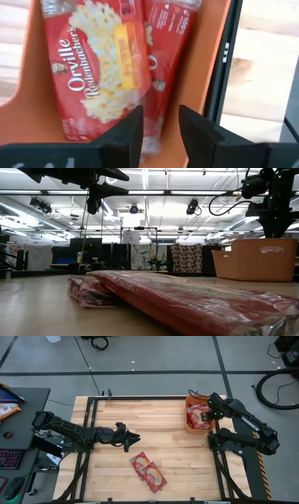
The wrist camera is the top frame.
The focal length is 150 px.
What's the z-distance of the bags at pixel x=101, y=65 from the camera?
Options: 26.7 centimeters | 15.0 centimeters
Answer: 15.0 centimeters
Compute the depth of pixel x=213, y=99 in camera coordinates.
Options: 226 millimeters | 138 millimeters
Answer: 226 millimeters
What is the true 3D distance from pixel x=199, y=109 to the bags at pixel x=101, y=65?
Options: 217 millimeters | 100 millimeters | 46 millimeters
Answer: 100 millimeters
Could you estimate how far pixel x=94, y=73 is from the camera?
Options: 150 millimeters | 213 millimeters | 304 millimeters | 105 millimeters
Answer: 150 millimeters
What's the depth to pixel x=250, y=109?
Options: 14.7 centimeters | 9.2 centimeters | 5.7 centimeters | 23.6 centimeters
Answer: 23.6 centimeters
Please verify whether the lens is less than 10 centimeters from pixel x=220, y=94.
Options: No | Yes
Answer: No
